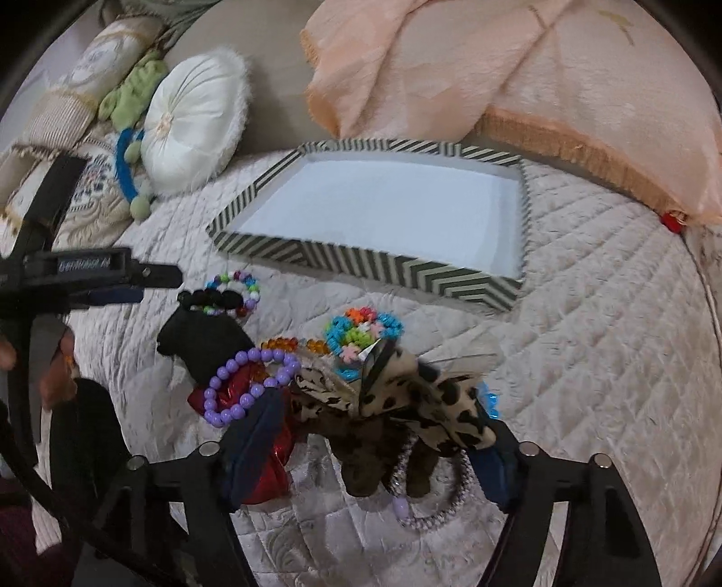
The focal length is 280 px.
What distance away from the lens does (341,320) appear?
0.645 feet

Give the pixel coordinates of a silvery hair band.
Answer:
[433,519]

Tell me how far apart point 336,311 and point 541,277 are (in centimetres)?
18.0

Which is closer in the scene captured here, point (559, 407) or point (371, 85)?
point (559, 407)

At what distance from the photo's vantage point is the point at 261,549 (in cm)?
12.5

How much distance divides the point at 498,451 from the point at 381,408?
5.3 centimetres

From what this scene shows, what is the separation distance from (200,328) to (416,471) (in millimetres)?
184

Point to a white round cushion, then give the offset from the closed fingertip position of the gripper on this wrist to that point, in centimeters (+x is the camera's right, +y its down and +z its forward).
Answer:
[194,127], offset (-34.7, -43.2, 25.9)

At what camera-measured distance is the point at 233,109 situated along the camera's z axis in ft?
1.290

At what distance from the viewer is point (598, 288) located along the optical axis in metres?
0.187

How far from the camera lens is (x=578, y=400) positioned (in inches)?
5.60

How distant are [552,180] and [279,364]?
0.412 metres

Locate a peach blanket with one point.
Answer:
(497,68)

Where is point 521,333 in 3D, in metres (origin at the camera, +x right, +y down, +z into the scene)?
(0.117, 0.009, 0.182)

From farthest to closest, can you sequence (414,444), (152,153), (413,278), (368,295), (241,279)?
1. (152,153)
2. (241,279)
3. (368,295)
4. (413,278)
5. (414,444)

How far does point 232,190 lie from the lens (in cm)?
43.1

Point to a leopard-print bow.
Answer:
(407, 397)

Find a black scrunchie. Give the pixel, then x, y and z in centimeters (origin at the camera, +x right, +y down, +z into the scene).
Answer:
(211, 298), at (-13.6, -2.0, 22.4)

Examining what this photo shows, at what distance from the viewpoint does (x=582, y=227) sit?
0.756 feet

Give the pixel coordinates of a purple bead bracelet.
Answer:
(240, 388)

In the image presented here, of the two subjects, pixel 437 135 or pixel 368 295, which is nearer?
pixel 368 295

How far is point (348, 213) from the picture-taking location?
293mm

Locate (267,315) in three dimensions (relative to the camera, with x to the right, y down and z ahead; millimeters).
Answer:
(-83, -4, 231)
